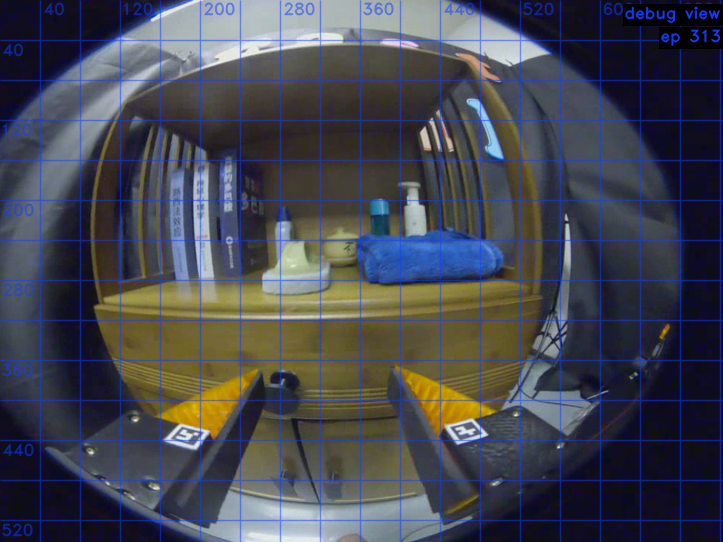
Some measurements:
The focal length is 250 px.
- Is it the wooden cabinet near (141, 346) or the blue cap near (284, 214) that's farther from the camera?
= blue cap
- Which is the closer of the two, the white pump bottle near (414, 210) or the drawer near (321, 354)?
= drawer
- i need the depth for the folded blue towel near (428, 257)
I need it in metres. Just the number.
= 0.270
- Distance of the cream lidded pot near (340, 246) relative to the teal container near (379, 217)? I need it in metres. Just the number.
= 0.101
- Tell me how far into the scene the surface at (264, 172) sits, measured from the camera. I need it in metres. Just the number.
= 0.520
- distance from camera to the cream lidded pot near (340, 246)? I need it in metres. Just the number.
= 0.449
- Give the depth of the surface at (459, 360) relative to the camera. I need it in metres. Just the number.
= 0.210
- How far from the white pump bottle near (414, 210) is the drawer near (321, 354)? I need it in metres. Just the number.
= 0.386
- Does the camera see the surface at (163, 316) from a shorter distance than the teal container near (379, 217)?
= Yep
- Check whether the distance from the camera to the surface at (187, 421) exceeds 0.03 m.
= Yep
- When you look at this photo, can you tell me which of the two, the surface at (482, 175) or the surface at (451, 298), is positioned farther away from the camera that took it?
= surface at (482, 175)
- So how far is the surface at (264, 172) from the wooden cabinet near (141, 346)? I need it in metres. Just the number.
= 0.507
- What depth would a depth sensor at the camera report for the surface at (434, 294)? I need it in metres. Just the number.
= 0.231
